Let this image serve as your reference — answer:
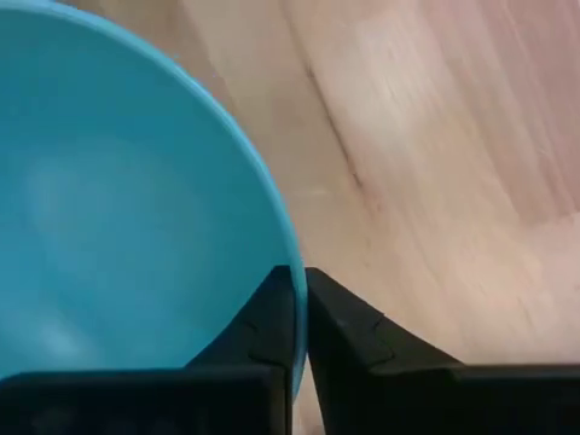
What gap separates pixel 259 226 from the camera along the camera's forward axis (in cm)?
10.8

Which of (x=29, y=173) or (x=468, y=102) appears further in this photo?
(x=468, y=102)

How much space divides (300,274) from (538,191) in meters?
0.112

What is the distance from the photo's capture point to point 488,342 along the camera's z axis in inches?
6.80

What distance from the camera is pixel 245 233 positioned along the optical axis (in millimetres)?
111

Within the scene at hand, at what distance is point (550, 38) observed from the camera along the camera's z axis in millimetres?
144

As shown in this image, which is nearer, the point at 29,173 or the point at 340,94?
the point at 29,173

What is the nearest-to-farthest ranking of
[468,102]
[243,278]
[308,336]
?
1. [308,336]
2. [243,278]
3. [468,102]

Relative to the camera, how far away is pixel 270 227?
10.5cm

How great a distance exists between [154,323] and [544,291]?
0.493 ft

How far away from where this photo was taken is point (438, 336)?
0.587 feet

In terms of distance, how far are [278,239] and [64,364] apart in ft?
0.294

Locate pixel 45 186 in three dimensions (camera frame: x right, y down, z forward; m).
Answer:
(-0.077, -0.010, 0.120)

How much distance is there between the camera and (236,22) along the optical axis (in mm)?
177

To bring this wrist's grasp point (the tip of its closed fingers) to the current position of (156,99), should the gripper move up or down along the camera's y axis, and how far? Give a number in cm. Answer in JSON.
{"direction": "up", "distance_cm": 4.8}

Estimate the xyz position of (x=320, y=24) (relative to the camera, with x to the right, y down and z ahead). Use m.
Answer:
(0.013, -0.081, 0.166)

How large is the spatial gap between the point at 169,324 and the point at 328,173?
0.308ft

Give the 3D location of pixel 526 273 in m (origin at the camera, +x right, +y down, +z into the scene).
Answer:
(0.094, 0.022, 0.162)

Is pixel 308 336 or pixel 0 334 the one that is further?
pixel 0 334

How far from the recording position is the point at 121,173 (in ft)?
0.384

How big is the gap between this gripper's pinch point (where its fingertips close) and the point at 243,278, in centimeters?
1.9

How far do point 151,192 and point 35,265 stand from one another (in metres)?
0.051

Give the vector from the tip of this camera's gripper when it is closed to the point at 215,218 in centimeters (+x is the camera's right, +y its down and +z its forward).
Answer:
(-2.6, -1.8, 0.4)

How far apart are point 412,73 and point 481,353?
0.122 meters

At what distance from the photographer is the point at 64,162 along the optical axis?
0.117m

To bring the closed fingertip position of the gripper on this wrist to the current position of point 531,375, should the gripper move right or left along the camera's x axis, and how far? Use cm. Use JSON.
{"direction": "right", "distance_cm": 1.7}

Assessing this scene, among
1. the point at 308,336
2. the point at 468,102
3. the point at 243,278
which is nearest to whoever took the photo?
the point at 308,336
